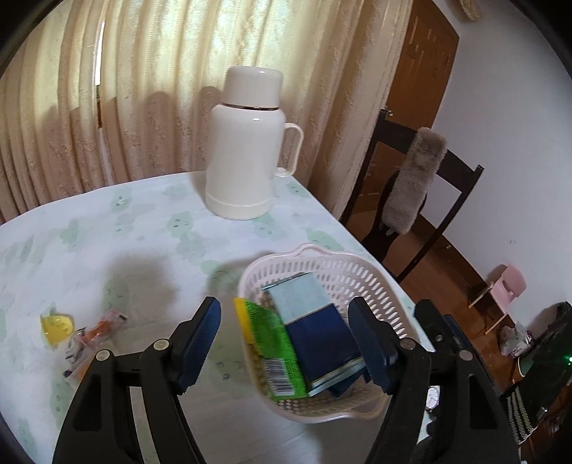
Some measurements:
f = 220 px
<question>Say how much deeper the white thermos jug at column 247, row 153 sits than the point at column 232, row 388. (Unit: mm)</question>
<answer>116 mm</answer>
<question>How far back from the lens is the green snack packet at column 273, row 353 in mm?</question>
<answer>150 mm</answer>
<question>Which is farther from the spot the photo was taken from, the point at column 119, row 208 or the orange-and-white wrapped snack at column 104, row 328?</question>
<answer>the point at column 119, row 208</answer>
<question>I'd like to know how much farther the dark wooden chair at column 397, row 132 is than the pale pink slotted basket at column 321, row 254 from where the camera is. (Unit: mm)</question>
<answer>354 mm</answer>
